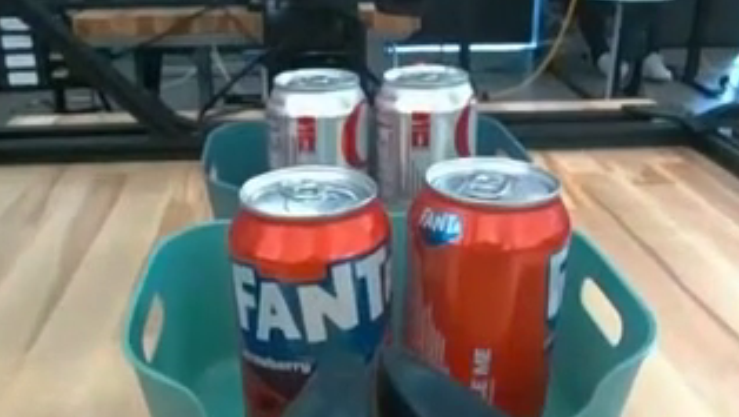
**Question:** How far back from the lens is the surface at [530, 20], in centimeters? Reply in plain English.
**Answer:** Measured from the camera, the surface at [530, 20] is 432.6 centimeters away.

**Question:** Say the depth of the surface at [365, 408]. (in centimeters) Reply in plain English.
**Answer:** In this image, the depth of the surface at [365, 408] is roughly 8.4 centimeters.

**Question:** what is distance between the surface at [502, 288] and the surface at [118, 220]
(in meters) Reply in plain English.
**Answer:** In the real scene, the surface at [502, 288] and the surface at [118, 220] are separated by 0.390 meters, point to point.

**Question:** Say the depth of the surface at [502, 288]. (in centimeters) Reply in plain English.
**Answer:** The depth of the surface at [502, 288] is 29.8 centimeters.

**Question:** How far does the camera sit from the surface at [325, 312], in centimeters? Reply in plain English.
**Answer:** The surface at [325, 312] sits 28.7 centimeters from the camera.

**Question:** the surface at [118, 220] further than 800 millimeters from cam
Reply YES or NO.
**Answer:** NO.

